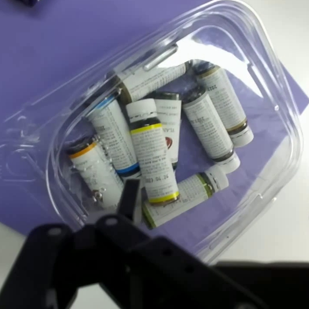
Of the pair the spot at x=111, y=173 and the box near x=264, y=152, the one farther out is the box near x=264, y=152.
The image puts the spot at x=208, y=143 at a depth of 27 cm.
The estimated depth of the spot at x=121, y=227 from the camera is 11 cm.
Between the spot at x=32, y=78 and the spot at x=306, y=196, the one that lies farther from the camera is the spot at x=306, y=196.
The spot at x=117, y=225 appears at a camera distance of 11 cm.
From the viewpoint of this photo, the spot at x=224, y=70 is 26 cm away.
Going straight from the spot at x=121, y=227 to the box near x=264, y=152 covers 24 cm.
